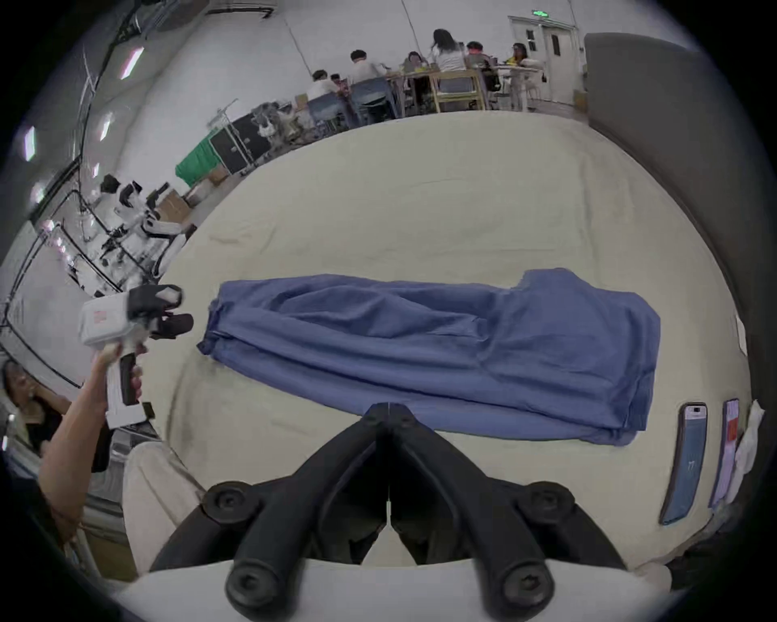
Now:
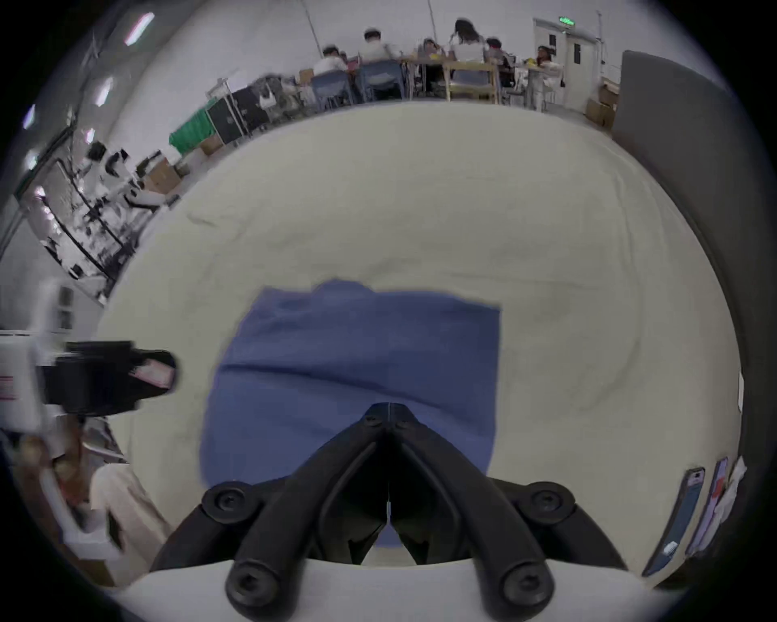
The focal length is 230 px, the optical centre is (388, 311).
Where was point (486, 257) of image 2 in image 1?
[453, 241]
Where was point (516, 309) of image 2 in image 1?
[475, 271]
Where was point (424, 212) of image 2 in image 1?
[409, 217]
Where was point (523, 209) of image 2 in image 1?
[485, 204]
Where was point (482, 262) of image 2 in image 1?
[450, 245]
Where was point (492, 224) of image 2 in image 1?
[459, 219]
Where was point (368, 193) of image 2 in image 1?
[368, 209]
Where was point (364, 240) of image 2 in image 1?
[367, 241]
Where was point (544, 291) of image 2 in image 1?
[497, 257]
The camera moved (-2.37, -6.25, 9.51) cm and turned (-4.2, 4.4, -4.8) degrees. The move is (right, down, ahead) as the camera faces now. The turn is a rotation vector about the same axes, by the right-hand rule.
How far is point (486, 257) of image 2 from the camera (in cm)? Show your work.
Match in image 1: (453, 241)
Lens distortion: too large to triangulate
Estimated depth ≈ 23.1 cm
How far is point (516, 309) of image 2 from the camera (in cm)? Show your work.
Match in image 1: (475, 271)
Lens distortion: too large to triangulate
Estimated depth ≈ 19.5 cm
